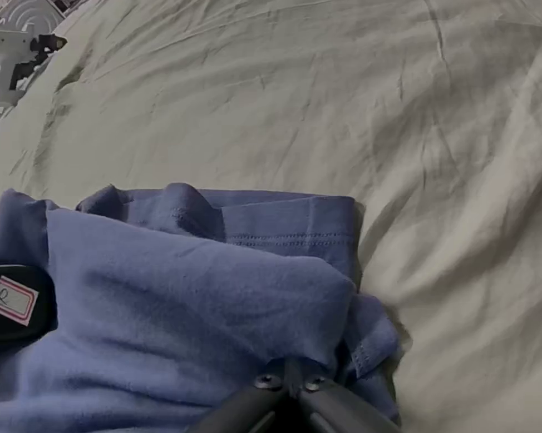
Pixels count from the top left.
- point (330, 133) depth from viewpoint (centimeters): 15
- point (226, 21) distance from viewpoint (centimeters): 25
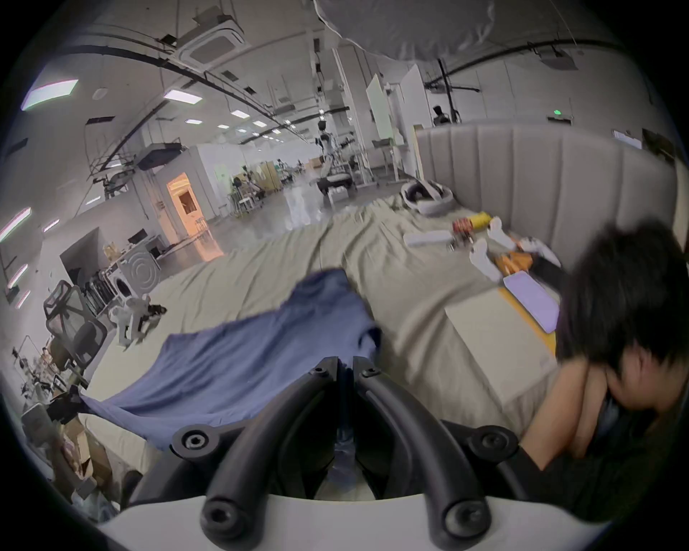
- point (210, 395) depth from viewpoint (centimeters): 31
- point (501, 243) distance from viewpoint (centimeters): 47
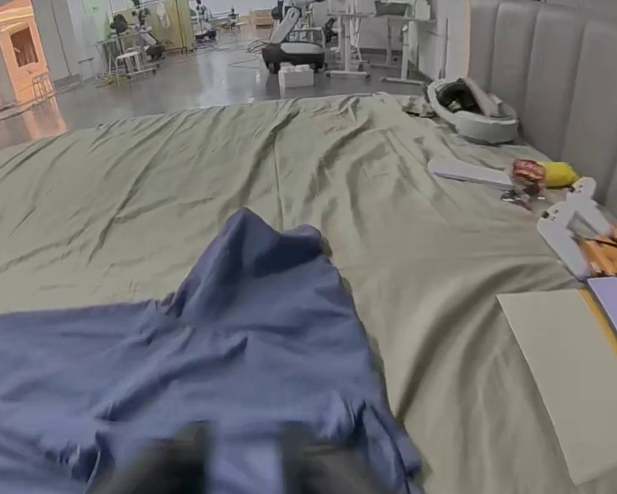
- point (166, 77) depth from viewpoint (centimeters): 444
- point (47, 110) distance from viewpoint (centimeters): 400
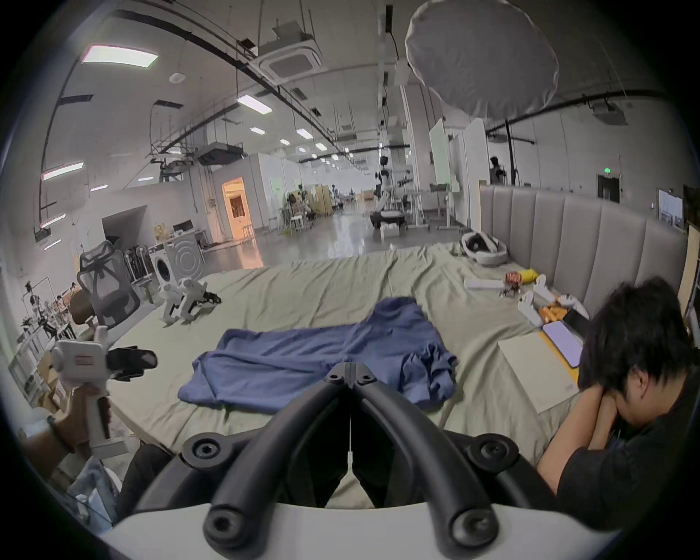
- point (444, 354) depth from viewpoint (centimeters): 39
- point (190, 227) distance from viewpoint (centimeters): 575
